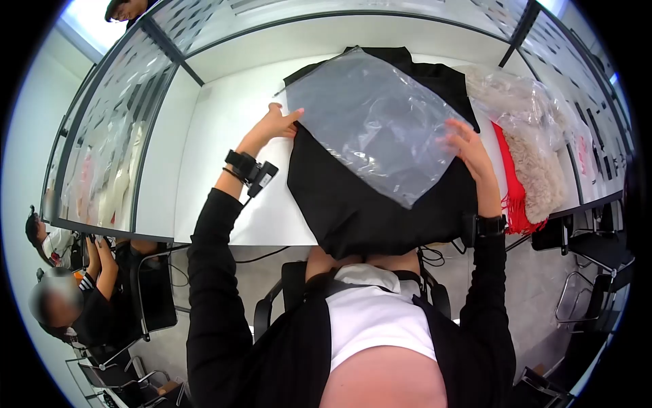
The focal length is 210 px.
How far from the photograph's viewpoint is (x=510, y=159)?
1.058ft

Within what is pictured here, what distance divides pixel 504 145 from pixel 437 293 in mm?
398

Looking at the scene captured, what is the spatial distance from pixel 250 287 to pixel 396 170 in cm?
105.7

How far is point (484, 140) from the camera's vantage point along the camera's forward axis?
0.356m

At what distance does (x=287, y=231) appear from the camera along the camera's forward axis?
0.385 metres

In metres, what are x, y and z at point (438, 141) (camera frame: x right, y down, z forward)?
(0.222, -0.114, 0.340)

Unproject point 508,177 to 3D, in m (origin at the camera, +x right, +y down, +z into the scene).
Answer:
(0.422, -0.056, 0.325)

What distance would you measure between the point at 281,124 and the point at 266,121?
2.8 cm

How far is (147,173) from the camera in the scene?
44.9 centimetres

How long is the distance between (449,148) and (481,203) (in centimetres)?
11.8

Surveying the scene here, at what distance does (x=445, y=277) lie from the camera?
888 mm

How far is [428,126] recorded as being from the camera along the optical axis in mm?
352

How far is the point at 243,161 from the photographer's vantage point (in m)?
0.309

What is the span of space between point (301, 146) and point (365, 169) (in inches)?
5.33

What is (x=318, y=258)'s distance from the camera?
23.58 inches

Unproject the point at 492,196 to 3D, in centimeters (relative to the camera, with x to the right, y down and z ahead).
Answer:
(29.5, -0.9, 27.0)

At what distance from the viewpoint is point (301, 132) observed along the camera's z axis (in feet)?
1.341
